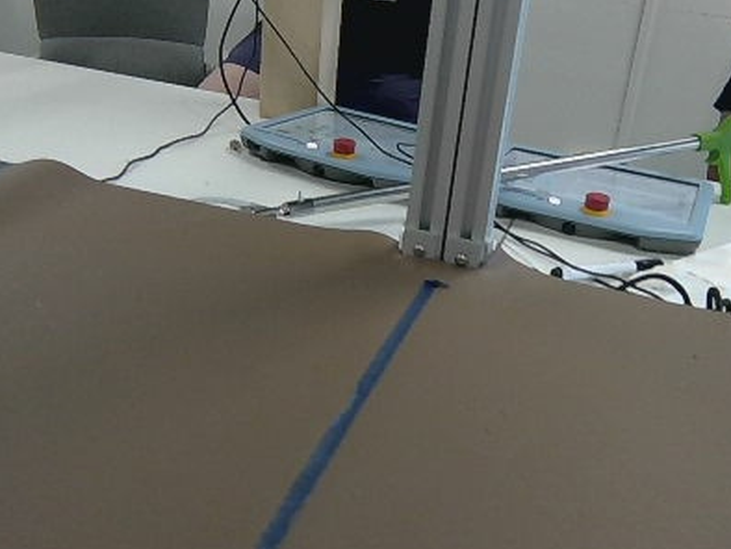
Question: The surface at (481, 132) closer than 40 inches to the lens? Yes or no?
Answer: Yes

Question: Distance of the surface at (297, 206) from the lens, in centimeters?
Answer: ~93.8 centimeters

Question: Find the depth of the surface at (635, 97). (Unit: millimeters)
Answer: ~2387 millimeters

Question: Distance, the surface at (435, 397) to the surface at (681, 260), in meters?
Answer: ~0.561 meters

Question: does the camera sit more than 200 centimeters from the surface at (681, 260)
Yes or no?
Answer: No

